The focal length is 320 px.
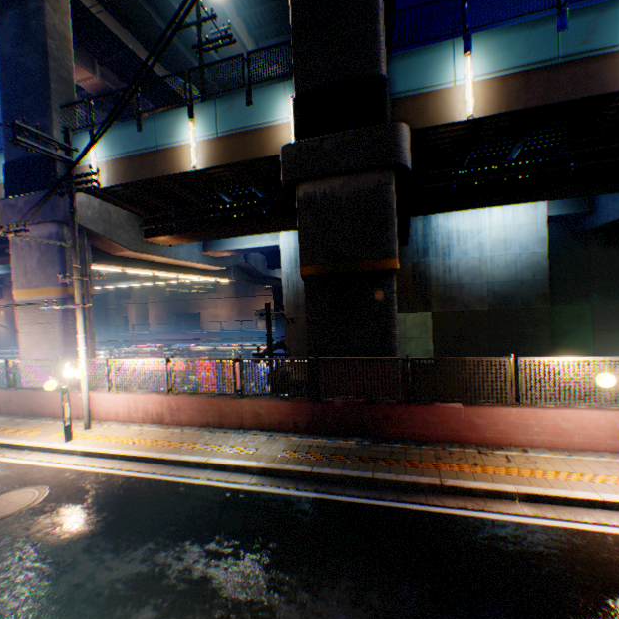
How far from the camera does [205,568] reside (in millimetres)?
4938

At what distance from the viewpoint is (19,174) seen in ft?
47.1

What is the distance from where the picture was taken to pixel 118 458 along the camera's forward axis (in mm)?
8776

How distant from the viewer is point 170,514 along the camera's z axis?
6.30m

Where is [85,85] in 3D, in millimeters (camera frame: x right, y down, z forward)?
(-18770, -18773, 27002)

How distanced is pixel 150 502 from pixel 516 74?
15004mm

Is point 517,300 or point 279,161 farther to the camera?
point 517,300

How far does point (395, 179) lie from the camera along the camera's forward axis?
10535mm

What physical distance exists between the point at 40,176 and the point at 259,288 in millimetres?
43352

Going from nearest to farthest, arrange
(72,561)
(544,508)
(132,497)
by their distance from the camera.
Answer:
(72,561) < (544,508) < (132,497)

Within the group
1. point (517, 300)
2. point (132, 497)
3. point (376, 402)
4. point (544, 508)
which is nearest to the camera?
point (544, 508)

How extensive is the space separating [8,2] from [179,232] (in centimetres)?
1175

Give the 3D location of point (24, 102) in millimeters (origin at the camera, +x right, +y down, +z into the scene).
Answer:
(-12552, -9129, 14220)

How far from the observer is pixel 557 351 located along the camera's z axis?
62.0ft

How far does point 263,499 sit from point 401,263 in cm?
1561

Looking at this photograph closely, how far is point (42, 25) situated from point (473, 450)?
22.9m

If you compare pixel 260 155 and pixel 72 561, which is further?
pixel 260 155

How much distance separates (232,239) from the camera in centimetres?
2222

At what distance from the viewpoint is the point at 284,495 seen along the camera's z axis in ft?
22.0

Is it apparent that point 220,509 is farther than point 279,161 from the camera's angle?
No

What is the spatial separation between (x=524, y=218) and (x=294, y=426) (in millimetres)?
16731

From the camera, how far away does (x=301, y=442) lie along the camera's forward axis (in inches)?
347

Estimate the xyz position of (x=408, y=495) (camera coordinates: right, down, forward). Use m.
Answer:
(2.01, 3.80, 6.46)
